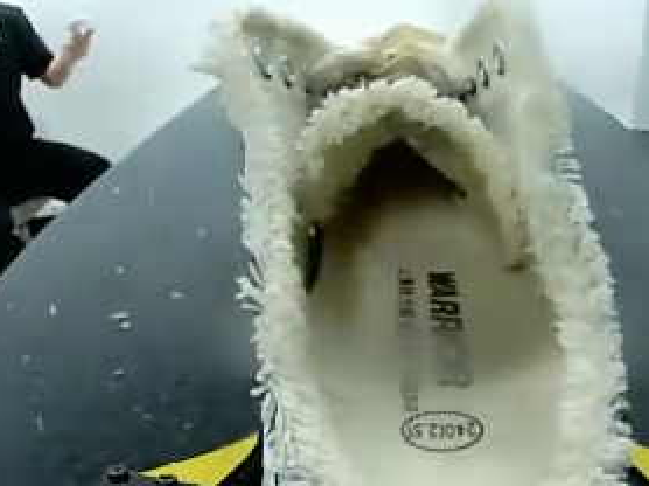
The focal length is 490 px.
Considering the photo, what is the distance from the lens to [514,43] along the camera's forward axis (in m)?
0.11

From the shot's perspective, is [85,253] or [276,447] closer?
[276,447]

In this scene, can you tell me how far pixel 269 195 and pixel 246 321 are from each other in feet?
0.26

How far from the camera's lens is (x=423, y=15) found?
4.415 feet

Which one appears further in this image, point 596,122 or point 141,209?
point 596,122

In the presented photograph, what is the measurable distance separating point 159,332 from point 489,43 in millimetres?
144

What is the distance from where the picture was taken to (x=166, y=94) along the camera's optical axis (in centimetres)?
153.4

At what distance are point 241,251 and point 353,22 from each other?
4.409 ft

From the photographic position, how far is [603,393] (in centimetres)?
7.4

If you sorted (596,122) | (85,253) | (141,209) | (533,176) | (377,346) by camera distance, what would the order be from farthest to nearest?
(596,122)
(141,209)
(85,253)
(377,346)
(533,176)

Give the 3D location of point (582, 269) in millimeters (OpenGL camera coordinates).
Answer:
(49, -5, -85)

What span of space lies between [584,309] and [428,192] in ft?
0.23

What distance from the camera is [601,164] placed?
0.28 metres

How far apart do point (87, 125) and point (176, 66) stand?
411mm

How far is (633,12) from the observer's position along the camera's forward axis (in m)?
0.32

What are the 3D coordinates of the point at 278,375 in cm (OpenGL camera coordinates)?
(-0.8, -2.3, -8.4)

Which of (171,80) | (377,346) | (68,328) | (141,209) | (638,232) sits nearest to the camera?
(377,346)

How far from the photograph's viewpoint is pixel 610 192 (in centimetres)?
24.4

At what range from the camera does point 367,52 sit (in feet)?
0.57

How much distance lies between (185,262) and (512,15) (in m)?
0.16

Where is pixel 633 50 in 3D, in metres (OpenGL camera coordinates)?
(0.245, 0.168, -0.329)

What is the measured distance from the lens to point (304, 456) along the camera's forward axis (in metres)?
0.07

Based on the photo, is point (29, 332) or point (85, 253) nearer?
point (29, 332)
